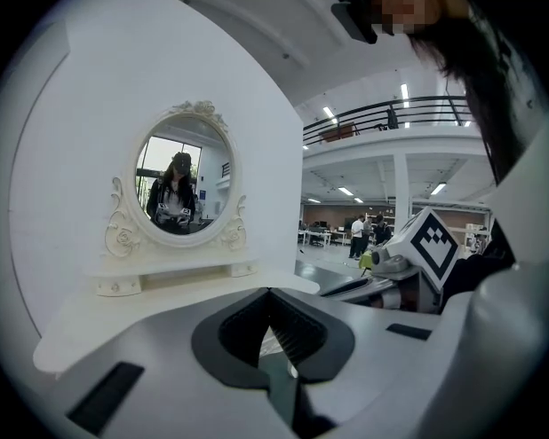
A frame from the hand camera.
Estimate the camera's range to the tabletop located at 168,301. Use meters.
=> About 0.328 m.
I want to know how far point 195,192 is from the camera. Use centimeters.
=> About 57.9 cm.
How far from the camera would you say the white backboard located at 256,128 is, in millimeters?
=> About 751 mm.
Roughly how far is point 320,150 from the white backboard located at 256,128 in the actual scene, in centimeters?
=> About 266.0 cm.
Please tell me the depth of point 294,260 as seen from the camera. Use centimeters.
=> About 116.6 cm.
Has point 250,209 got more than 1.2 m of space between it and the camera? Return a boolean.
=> False
